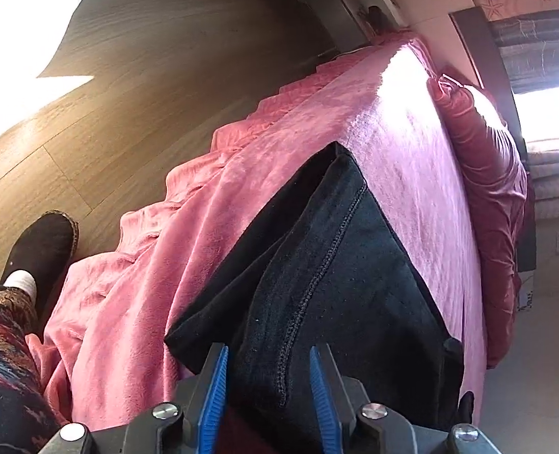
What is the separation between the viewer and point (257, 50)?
967mm

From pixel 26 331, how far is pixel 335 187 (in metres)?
0.353

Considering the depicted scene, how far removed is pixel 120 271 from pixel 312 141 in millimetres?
234

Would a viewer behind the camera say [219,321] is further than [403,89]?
No

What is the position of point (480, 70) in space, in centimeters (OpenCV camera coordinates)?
(104.0, -85.4, 124.4)

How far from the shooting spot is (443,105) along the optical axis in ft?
2.880

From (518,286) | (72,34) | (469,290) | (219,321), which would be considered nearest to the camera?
(219,321)

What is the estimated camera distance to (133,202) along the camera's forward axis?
56.1cm

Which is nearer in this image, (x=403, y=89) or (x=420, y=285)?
(x=420, y=285)

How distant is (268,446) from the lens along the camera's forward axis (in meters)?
0.138

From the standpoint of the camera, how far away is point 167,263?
0.687 ft

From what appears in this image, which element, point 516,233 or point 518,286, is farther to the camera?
point 518,286

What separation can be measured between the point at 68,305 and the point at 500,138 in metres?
1.317

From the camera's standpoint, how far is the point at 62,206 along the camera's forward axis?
1.481ft

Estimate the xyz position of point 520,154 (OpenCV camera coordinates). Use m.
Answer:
(1.376, -0.469, 1.379)

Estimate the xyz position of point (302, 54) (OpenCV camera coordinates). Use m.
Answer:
(0.103, -0.743, 1.200)

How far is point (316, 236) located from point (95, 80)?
0.621 m

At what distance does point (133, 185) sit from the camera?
0.568 meters

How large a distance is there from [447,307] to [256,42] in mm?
1005

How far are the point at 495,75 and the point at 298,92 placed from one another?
4.423ft

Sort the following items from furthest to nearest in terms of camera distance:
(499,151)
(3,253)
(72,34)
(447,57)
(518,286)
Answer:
(518,286), (447,57), (499,151), (72,34), (3,253)

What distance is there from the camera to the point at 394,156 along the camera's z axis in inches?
15.02

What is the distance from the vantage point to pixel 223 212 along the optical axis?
0.244 meters
